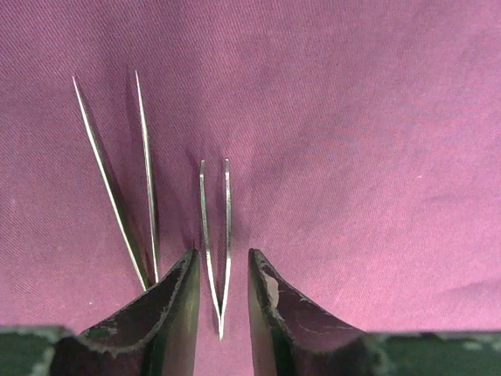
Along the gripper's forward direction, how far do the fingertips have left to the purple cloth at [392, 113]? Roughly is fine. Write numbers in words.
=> three centimetres
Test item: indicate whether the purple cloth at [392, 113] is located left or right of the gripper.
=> right
